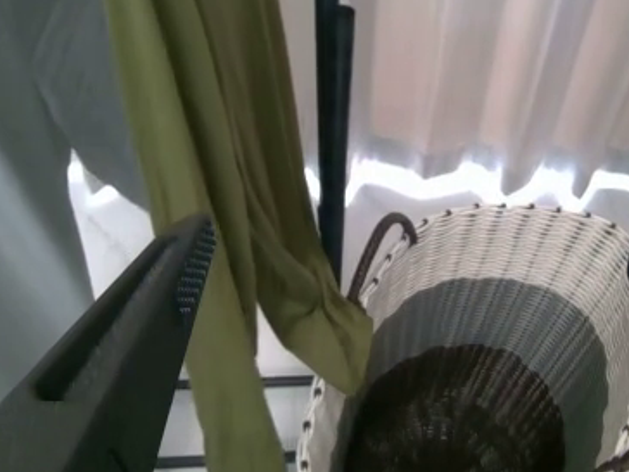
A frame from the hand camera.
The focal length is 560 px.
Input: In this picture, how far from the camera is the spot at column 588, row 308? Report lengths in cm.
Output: Somewhere near 80 cm.
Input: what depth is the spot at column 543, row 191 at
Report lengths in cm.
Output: Approximately 150 cm.
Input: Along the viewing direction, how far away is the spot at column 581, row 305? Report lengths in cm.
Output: 80 cm from the camera.
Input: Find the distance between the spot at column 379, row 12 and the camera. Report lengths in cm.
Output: I'd say 117 cm.
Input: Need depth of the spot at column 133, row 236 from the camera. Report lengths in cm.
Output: Depth: 133 cm.
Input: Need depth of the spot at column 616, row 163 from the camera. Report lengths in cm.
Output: It's roughly 143 cm from the lens.
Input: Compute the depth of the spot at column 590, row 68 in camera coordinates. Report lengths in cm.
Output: 122 cm from the camera.
